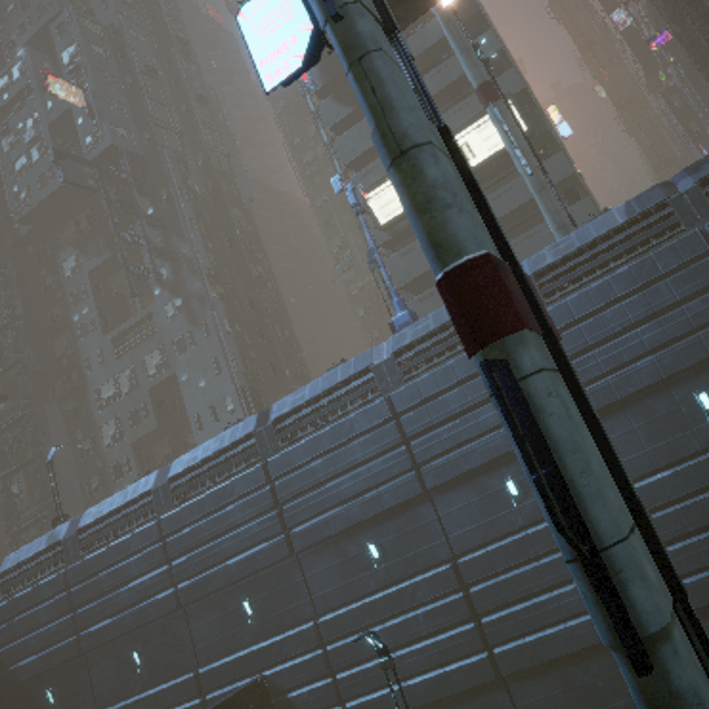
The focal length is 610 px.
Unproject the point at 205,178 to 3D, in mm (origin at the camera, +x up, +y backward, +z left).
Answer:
(16165, -56277, 13127)

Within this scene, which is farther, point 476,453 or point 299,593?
point 299,593

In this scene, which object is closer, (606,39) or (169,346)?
(169,346)

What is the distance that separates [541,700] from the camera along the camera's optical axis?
1949 centimetres

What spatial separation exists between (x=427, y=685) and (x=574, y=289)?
13.8 metres

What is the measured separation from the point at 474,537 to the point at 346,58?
16.5 meters

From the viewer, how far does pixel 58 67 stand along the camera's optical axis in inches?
2270

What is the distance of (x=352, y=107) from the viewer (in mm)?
37847

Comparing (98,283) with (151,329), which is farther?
(98,283)

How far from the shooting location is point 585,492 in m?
6.67

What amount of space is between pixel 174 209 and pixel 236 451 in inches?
1138

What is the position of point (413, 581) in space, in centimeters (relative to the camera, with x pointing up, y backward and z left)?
(-755, -2168, -218)

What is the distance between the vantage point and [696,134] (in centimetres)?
4604

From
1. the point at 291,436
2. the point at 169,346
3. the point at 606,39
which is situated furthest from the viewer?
the point at 606,39

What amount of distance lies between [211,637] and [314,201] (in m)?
55.2

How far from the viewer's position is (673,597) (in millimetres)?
7002

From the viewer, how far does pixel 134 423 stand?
5028cm

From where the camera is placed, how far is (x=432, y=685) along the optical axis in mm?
21181

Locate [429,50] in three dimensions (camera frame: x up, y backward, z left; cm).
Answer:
(1874, -3539, -462)

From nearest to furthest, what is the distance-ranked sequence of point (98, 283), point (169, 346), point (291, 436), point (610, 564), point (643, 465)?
1. point (610, 564)
2. point (643, 465)
3. point (291, 436)
4. point (169, 346)
5. point (98, 283)

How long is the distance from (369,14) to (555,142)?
27.2m

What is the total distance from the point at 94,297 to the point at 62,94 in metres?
17.2

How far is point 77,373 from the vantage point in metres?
53.8
